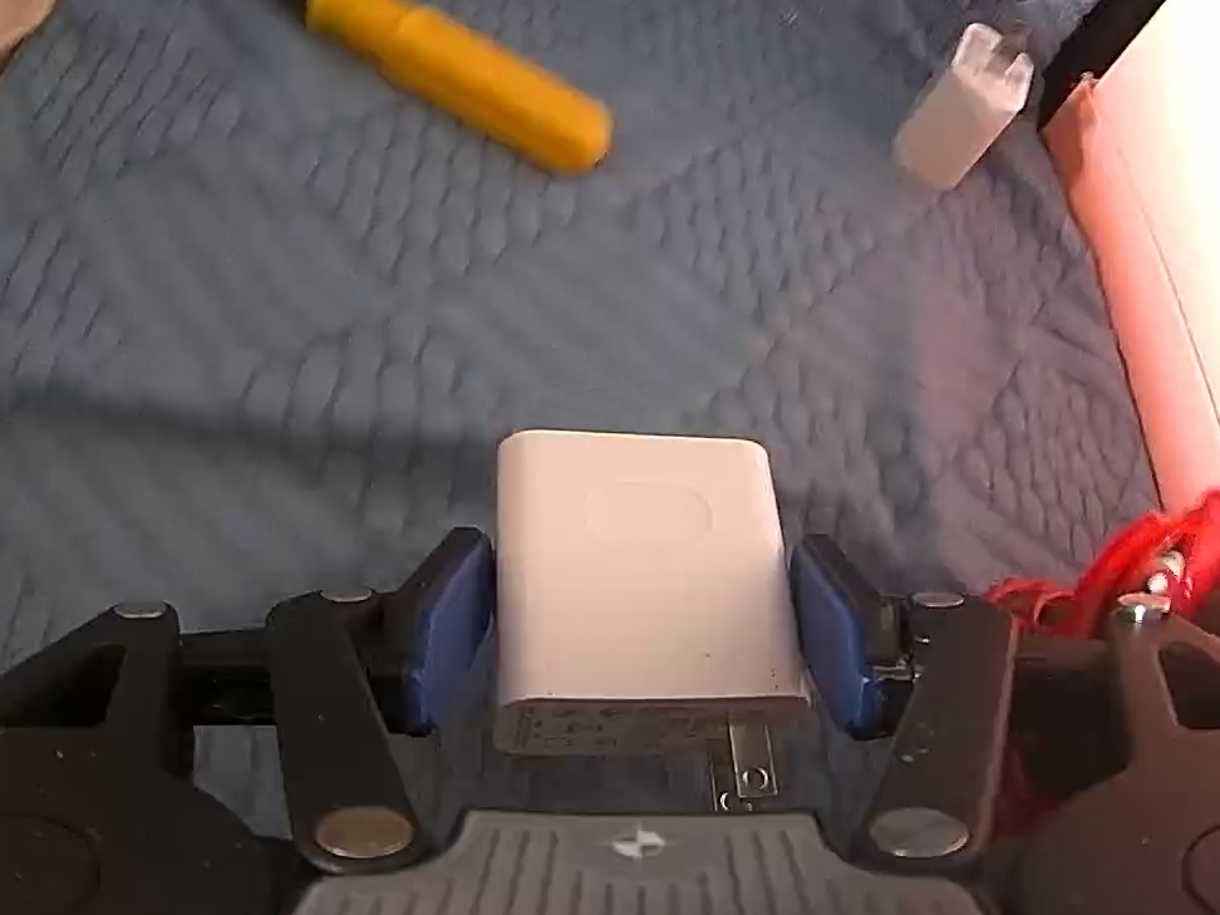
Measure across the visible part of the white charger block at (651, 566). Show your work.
Physical span ≈ 4.8 cm
Edge pixels: (651, 750), (652, 435)
Apparent span = sqrt((652 - 651)^2 + (750 - 435)^2) = 315 px
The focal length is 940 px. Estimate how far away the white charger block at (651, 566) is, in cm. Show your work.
Depth = focal length * physical span / apparent span = 940 * 4.8 / 315 = 14.3 cm
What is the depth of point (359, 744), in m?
0.071
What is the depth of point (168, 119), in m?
0.228
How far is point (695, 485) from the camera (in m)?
0.141
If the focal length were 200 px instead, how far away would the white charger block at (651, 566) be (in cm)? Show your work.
Depth = focal length * physical span / apparent span = 200 * 4.8 / 315 = 3.0 cm
